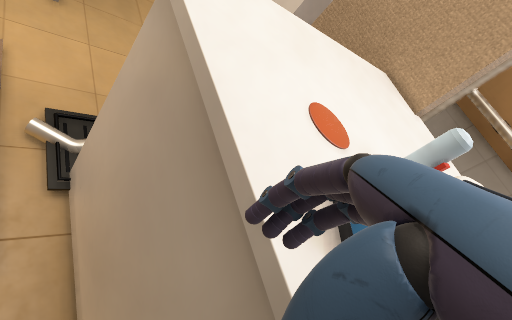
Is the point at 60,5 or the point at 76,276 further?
the point at 60,5

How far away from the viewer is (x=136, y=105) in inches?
24.24

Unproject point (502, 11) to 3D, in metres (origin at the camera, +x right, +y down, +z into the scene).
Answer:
(0.764, -0.461, 0.933)

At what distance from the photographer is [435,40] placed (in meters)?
1.06

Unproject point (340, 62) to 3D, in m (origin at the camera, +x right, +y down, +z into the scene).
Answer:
(0.232, -0.267, 0.825)

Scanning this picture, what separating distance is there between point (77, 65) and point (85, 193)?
71.4 centimetres

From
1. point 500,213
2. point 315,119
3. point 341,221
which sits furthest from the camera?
point 315,119

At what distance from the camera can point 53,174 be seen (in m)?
0.94

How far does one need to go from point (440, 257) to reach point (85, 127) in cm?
123.0

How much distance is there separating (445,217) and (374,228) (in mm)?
18

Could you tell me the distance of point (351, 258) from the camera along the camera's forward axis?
0.08 meters

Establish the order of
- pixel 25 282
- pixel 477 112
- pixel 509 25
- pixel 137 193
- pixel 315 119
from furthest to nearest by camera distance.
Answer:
pixel 477 112
pixel 509 25
pixel 25 282
pixel 137 193
pixel 315 119

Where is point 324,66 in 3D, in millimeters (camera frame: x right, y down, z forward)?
(161, -220, 707)

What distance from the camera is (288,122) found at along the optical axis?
1.431 ft

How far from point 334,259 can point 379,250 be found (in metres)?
0.01

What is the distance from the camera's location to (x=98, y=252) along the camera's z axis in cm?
71.7

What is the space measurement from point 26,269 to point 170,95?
0.67 meters

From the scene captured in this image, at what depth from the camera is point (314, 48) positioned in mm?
738

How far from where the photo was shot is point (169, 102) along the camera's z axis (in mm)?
513

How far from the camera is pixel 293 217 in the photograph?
21.9cm

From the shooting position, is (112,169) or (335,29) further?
(335,29)

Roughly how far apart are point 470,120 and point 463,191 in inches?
76.30
